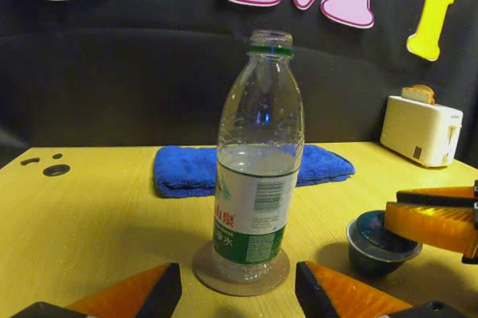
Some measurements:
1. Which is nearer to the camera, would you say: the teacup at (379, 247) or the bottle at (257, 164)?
bottle
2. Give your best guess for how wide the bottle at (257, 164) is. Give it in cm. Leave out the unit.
5.4
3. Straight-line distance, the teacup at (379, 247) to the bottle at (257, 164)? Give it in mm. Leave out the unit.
142
